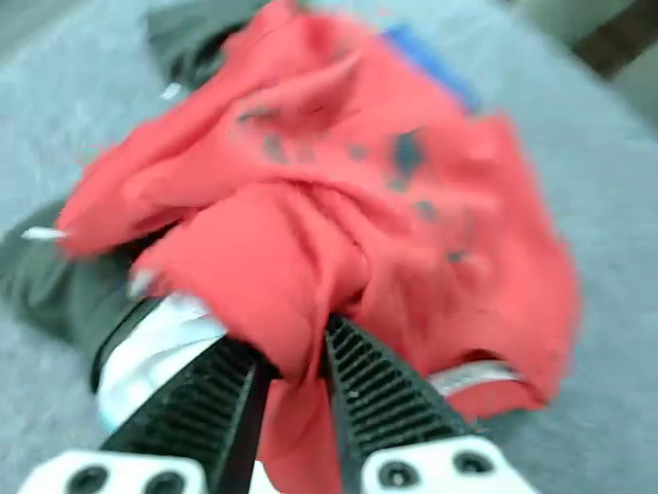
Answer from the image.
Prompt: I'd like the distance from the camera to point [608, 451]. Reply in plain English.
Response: 28.1 cm from the camera.

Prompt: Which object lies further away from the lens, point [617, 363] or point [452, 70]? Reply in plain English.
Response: Point [452, 70], I'd say.

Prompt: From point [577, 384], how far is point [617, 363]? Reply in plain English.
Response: Approximately 3.0 cm.

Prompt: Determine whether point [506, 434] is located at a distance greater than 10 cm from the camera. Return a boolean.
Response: true

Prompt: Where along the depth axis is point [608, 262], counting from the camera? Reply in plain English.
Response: I'd say 30.6 cm.

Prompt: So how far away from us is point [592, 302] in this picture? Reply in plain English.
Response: I'd say 30.1 cm.

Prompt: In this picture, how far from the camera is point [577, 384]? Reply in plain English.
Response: Somewhere near 29.1 cm.

